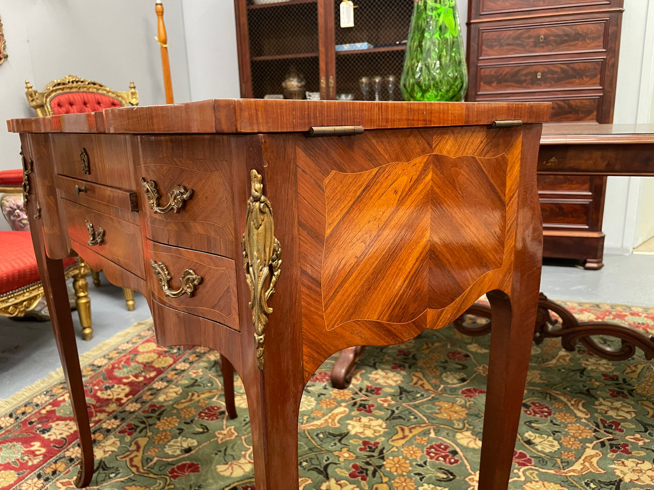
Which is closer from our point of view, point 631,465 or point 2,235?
point 631,465

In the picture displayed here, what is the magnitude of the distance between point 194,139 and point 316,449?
1112mm

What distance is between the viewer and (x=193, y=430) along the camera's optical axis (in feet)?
4.99

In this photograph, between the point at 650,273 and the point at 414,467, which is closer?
the point at 414,467

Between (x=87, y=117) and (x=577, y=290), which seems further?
(x=577, y=290)

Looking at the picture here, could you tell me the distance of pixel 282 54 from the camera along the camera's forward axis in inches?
146

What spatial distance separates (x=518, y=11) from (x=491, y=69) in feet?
1.17

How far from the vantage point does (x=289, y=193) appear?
1.77 ft

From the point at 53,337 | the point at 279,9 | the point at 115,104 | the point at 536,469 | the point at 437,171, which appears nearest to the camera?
the point at 437,171

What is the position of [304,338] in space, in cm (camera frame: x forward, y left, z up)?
(60, 3, -12)

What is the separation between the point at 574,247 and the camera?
314cm

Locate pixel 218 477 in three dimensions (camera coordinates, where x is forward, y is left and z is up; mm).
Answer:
(1309, 294, -630)

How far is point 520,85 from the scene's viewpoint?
10.2ft

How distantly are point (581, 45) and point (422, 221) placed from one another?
2.89 m

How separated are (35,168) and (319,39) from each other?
2.79 metres

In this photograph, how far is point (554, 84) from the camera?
3.03 metres

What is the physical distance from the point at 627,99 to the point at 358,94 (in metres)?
1.86

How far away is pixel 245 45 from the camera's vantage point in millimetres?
3662

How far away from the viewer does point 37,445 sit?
4.84 feet

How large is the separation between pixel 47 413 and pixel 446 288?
4.97 ft

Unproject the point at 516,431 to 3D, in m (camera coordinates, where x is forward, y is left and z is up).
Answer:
(1.03, -0.40, -0.40)

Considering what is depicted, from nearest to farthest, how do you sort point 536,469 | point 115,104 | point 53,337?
point 536,469
point 53,337
point 115,104

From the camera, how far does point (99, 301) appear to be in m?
2.78
